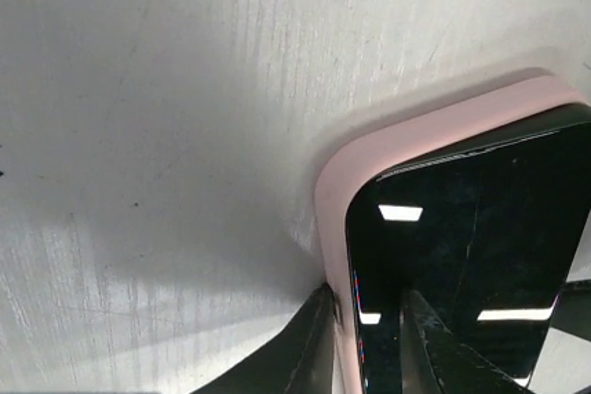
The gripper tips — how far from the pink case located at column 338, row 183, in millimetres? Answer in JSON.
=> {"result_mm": 44}
